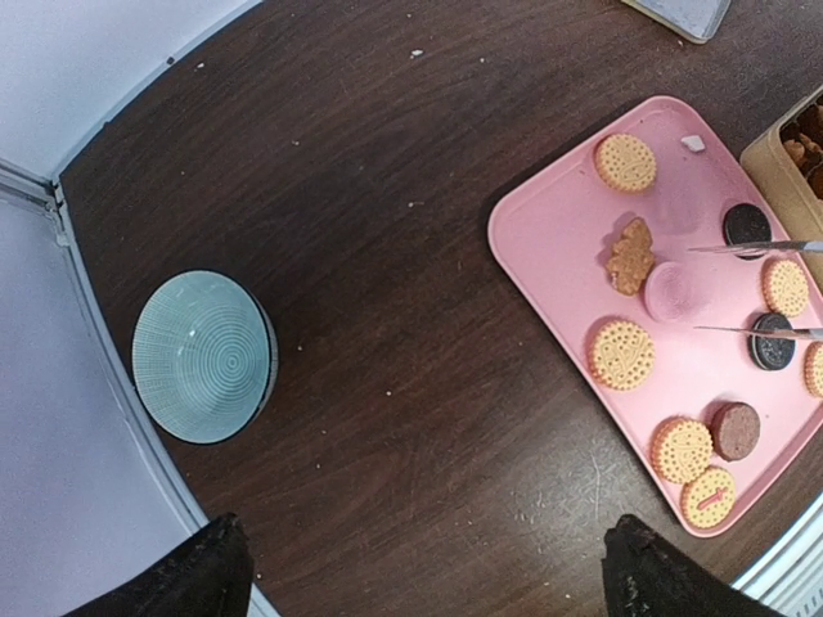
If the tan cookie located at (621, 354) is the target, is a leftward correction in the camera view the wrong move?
Yes.

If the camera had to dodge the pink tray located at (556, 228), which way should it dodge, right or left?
Left.

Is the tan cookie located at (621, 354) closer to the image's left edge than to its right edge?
No.

